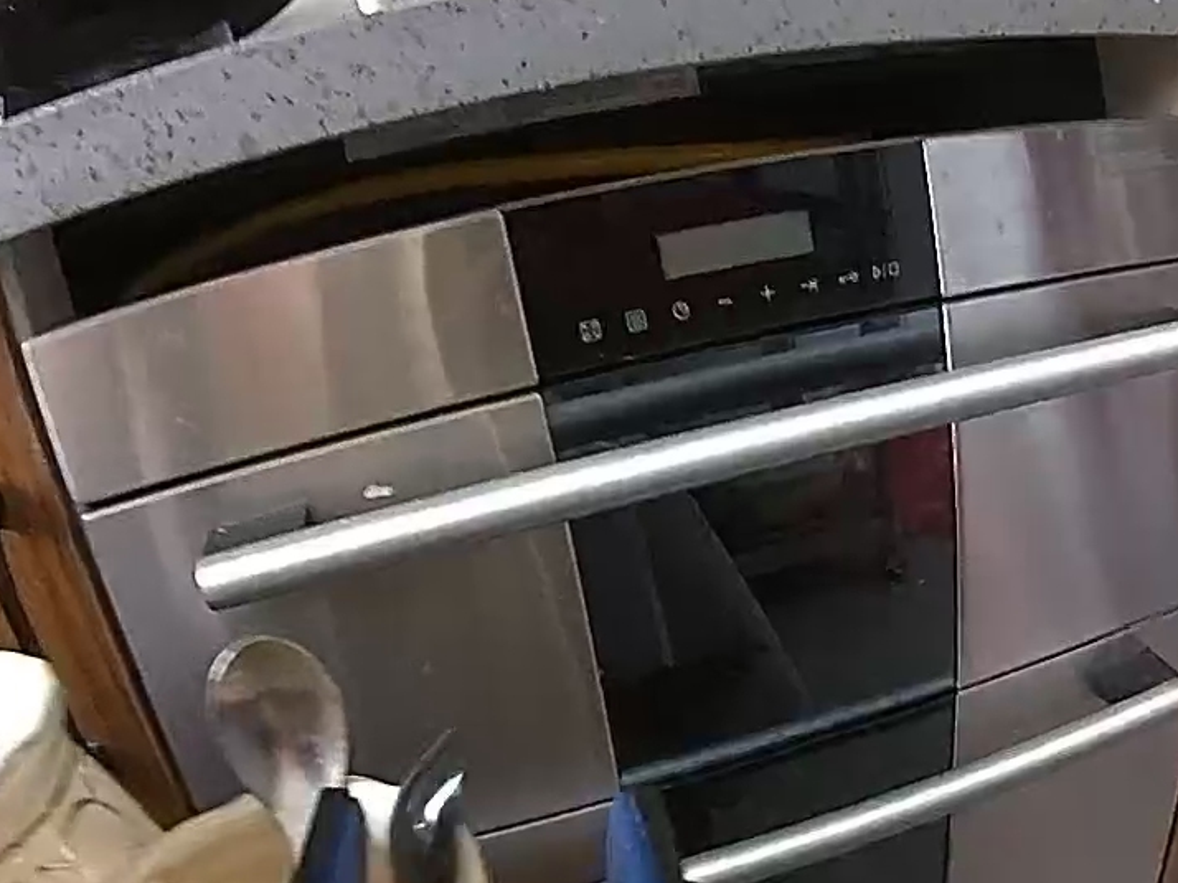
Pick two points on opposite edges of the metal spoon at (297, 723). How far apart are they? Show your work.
Physical span: about 2.7 cm
Endpoints: (235, 770), (339, 692)
Span in pixels = sqrt((339 - 235)^2 + (770 - 692)^2) = 130 px
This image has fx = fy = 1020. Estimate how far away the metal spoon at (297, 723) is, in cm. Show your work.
Distance = focal length * physical span / span in pixels = 1020 * 2.7 / 130 = 21.2 cm
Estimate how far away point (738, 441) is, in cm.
38.5
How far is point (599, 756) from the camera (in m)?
0.487
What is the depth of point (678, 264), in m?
0.402
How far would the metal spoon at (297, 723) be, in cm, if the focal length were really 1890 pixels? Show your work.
Distance = focal length * physical span / span in pixels = 1890 * 2.7 / 130 = 39.3 cm
